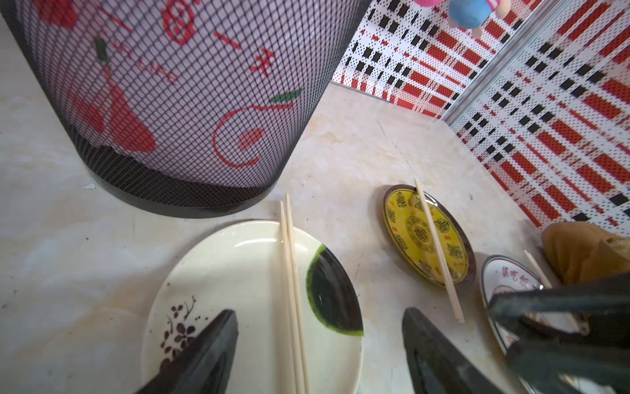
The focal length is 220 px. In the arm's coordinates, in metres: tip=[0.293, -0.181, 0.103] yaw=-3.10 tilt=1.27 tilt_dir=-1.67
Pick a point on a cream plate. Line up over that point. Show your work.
Cream plate: pixel (221, 265)
Going straight down, the gripper lands at: (266, 360)
Gap right in the image ~ -0.046 m
Gap up in the image ~ 0.055 m
Image right, in the arm's axes = (cos(yaw), sin(yaw)) = (cos(-3.10), sin(-3.10)) = (-0.999, -0.042)
Image up, in the arm's axes = (-sin(yaw), cos(yaw)) = (0.042, -0.999)
Move = gap right * image right + gap up * image up = -0.046 * (-0.999, -0.042) + 0.055 * (0.042, -0.999) = (0.048, -0.053) m
Goal = tip + move = (0.293, -0.181) + (0.048, -0.053) = (0.341, -0.234) m
Length of the move = sqrt(0.048**2 + (-0.053)**2) = 0.072 m
Lined up to begin with (within 0.02 m)? 0.072 >= 0.02, so no
